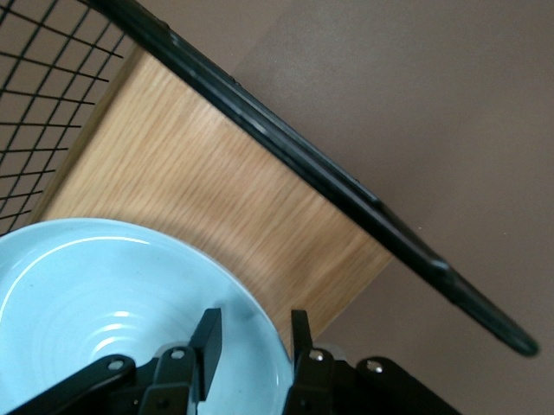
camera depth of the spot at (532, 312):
320 millimeters
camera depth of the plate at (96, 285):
167 millimeters
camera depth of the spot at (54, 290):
168 millimeters
